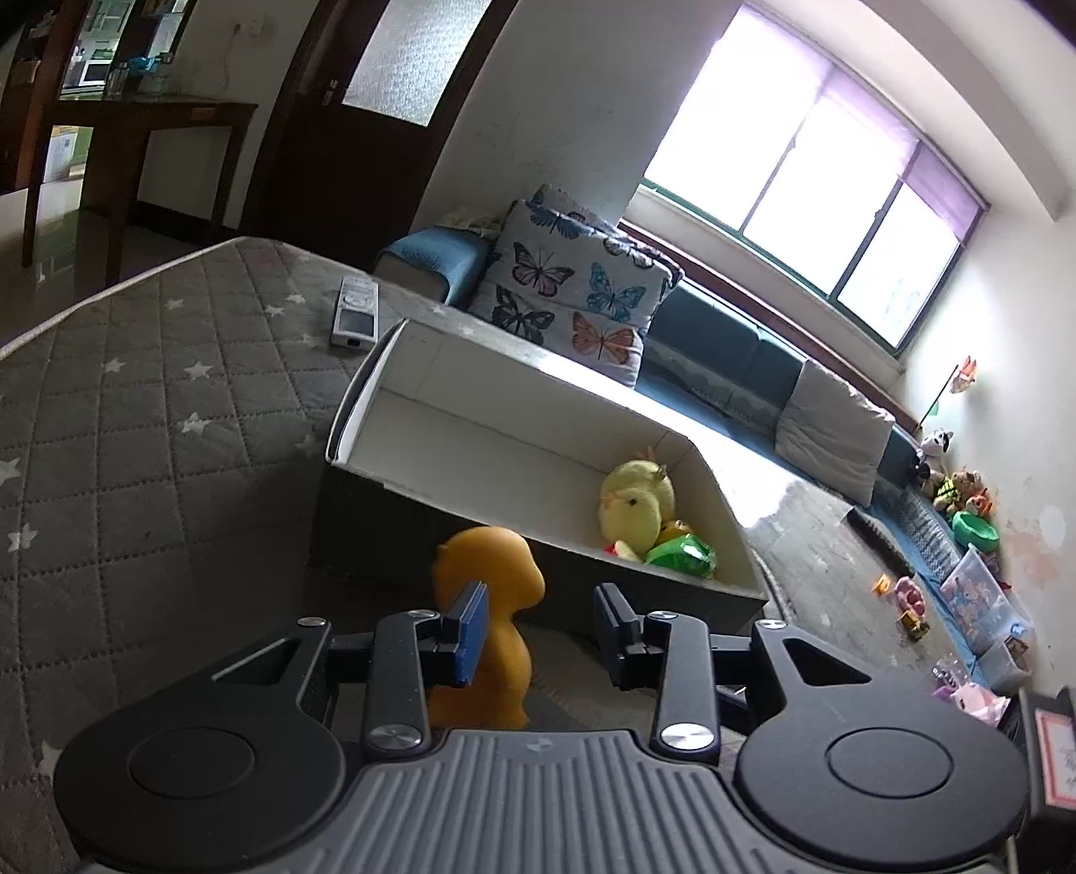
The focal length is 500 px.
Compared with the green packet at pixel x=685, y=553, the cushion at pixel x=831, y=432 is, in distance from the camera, farther.
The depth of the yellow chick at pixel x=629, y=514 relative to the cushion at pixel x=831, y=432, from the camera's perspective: closer.
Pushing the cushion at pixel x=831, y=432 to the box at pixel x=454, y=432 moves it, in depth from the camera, closer
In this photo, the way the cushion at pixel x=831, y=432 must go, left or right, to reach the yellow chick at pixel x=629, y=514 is left.
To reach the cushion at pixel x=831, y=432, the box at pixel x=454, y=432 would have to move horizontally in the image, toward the right.
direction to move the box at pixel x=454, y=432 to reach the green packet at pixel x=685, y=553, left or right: right
